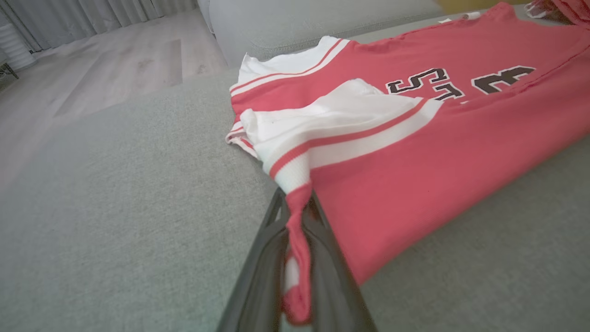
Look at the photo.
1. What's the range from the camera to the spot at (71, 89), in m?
1.404
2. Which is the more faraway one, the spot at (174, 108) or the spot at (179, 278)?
spot at (174, 108)
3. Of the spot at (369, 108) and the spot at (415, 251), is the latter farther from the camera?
no
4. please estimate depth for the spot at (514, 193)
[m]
0.134
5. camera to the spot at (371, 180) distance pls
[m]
0.131
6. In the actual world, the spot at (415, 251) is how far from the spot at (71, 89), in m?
2.087
